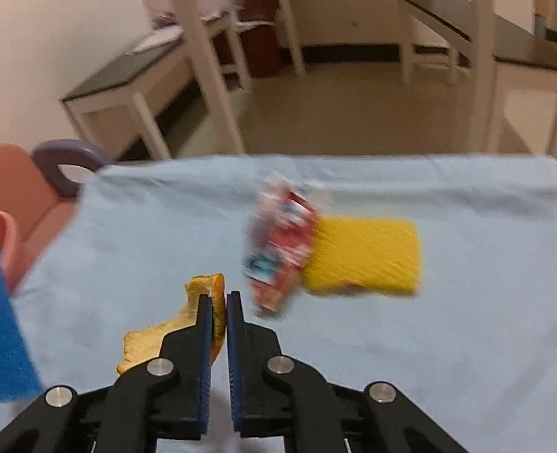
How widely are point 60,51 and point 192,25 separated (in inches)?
23.54

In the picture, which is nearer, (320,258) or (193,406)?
(193,406)

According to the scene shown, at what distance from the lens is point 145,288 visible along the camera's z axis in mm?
234

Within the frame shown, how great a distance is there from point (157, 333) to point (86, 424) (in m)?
0.089

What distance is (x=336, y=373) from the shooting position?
0.175 meters

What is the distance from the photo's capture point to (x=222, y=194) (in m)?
0.281

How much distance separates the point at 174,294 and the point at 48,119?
0.934 meters

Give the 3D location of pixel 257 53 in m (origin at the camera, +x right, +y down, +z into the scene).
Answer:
(-0.080, -0.903, 1.549)

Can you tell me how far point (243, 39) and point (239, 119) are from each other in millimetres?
497

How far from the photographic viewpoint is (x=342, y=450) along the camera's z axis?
53 millimetres

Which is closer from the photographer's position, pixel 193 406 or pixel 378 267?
pixel 193 406

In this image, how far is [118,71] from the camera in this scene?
0.858 meters

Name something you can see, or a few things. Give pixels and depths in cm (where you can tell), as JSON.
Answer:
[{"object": "orange peel", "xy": [170, 328]}, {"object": "yellow foam net", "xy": [366, 259]}, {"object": "crumpled wrapper", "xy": [281, 244], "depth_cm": 20.8}]

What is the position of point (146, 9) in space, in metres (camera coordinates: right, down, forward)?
(-0.559, -0.999, 1.164)

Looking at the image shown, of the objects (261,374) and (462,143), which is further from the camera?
(462,143)

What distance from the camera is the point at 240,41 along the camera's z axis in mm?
1487

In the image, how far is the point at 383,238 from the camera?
21.7 centimetres

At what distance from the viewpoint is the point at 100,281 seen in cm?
24.4
